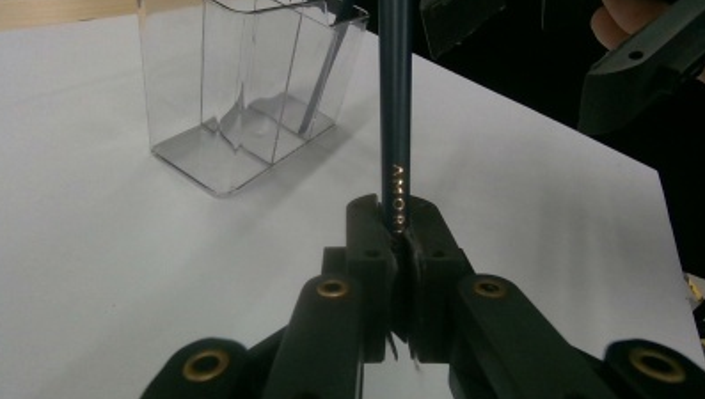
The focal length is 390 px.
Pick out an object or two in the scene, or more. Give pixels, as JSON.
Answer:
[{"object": "clear container", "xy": [242, 98]}]

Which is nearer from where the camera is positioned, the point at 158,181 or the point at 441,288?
the point at 441,288

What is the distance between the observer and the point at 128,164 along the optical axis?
21.3cm

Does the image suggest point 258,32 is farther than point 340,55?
No

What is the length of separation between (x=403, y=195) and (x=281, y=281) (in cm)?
11.6

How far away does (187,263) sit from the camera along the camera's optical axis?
0.179 metres

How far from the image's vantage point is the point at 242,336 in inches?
6.33

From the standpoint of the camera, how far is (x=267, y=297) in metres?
0.178

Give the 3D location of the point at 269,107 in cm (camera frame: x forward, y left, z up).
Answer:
(20.2, 4.4, 4.8)

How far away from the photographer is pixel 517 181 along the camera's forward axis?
32.0 cm

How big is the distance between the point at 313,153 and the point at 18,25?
0.903 ft

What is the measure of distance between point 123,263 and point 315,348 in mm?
148

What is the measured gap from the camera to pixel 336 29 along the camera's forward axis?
0.716 feet

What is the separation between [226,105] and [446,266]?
142mm

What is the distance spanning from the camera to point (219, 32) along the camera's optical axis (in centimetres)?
15.9

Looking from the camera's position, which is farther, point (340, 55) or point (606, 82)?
point (340, 55)

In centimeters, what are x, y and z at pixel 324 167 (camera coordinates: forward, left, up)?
(26.2, 1.9, 2.2)

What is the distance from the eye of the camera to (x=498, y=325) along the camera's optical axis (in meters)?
0.061
